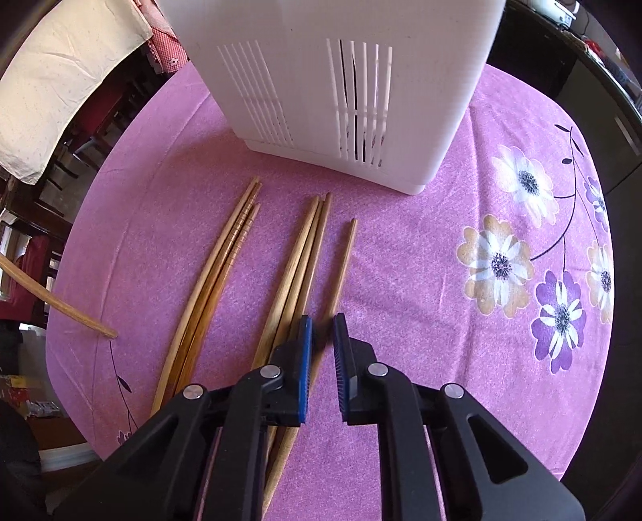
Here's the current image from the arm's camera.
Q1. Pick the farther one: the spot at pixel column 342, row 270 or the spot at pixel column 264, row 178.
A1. spot at pixel column 264, row 178

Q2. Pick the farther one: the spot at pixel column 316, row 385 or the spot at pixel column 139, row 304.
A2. spot at pixel column 139, row 304

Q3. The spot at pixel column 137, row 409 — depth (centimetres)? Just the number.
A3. 12.8

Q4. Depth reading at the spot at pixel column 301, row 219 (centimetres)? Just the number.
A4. 14.9

